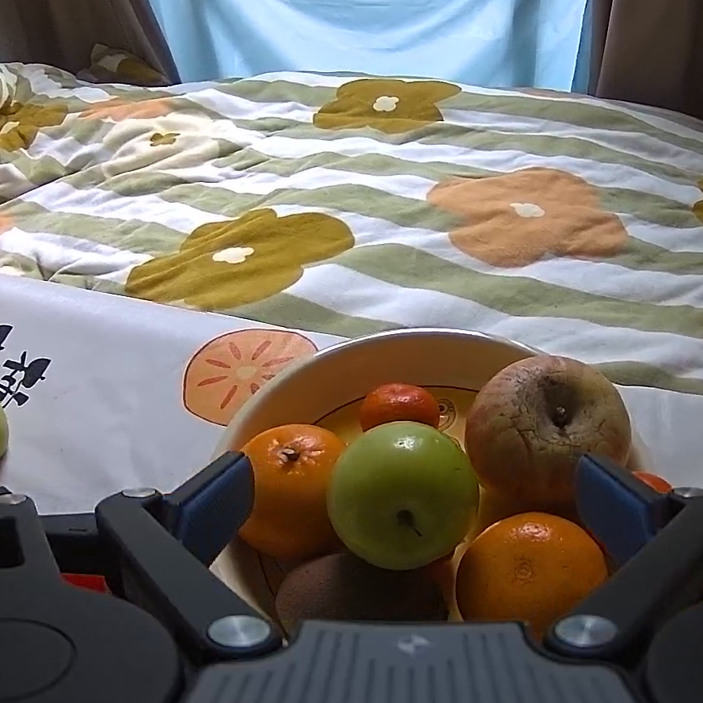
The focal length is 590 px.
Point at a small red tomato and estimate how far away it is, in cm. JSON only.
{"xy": [391, 403], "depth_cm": 27.3}
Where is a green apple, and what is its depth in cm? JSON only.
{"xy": [404, 489], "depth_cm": 18.8}
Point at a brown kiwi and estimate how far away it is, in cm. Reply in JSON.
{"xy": [338, 586], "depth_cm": 19.9}
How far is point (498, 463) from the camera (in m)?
0.227
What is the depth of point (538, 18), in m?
1.344
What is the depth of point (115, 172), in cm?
97.2
